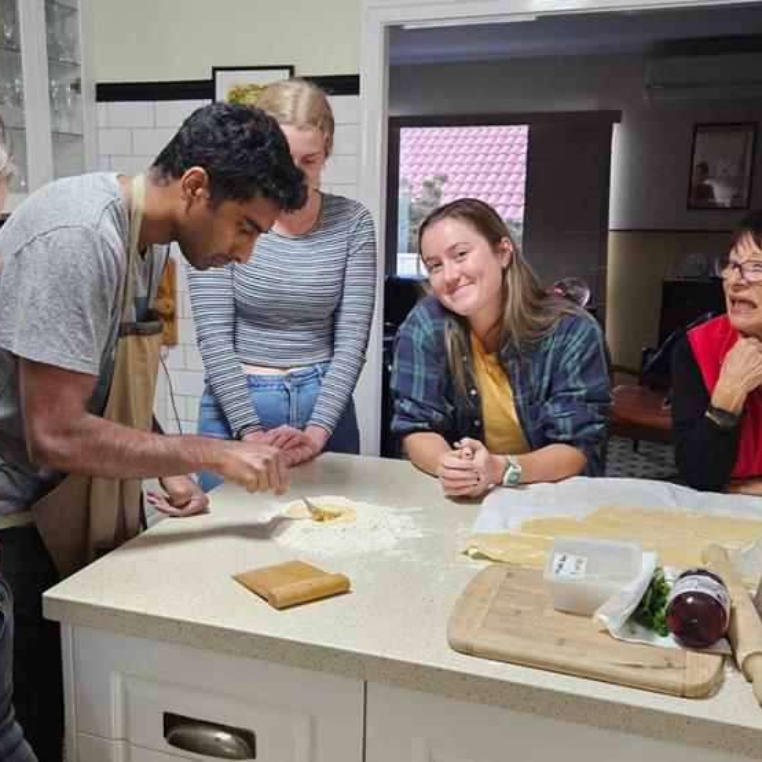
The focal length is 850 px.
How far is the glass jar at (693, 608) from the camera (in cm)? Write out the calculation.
Edges: (697, 567), (697, 650)
Physical span ≈ 9.7 cm
Span in pixels = 650 − 567 = 83 px
Distance from the camera = focal length × physical span ÷ span in pixels = 850 × 9.7 ÷ 83 = 99.3 cm
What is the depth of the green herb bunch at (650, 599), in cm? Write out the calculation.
Edges: (665, 569), (637, 625)
Physical span ≈ 7.6 cm
Span in pixels = √((665 − 637)² + (625 − 569)²) = 63 px
Distance from the camera = focal length × physical span ÷ span in pixels = 850 × 7.6 ÷ 63 = 102.5 cm
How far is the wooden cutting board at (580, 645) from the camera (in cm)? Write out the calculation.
Edges: (455, 605), (724, 659)
Physical span ≈ 32.5 cm
Span in pixels = √((724 − 455)² + (659 − 605)²) = 274 px
Distance from the camera = focal length × physical span ÷ span in pixels = 850 × 32.5 ÷ 274 = 100.8 cm
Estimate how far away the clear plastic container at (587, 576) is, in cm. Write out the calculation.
Edges: (543, 573), (640, 572)
Physical span ≈ 12.8 cm
Span in pixels = √((640 − 543)² + (573 − 572)²) = 97 px
Distance from the camera = focal length × physical span ÷ span in pixels = 850 × 12.8 ÷ 97 = 112.2 cm
